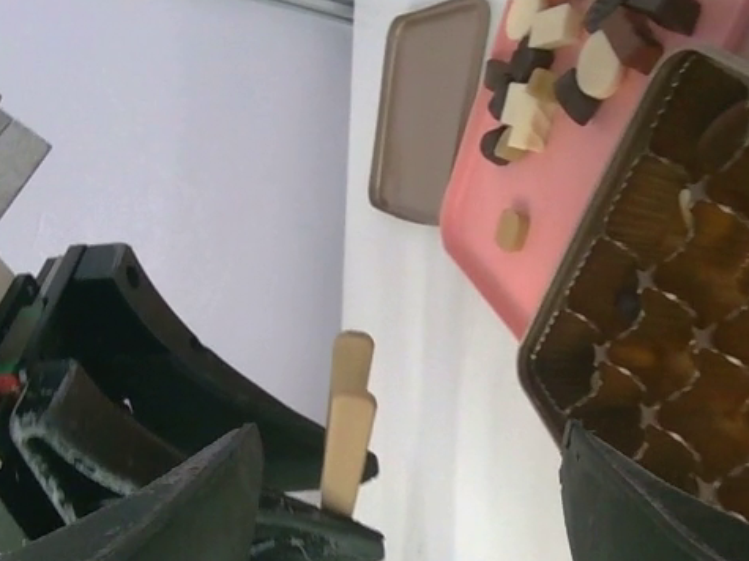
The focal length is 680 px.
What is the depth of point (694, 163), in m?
0.292
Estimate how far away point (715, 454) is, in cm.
26.4
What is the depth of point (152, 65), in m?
0.782
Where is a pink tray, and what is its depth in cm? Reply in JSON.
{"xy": [543, 183], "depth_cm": 45.4}
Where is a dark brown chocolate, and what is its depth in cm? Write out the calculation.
Location: (581, 104)
Edges: (558, 77), (590, 118)
Apparent span = √((590 - 558)² + (118 - 77)²) = 52 px
Actual span ≈ 3.2 cm
Distance = focal length × actual span / apparent span = 680 × 3.2 / 52 = 41.8 cm
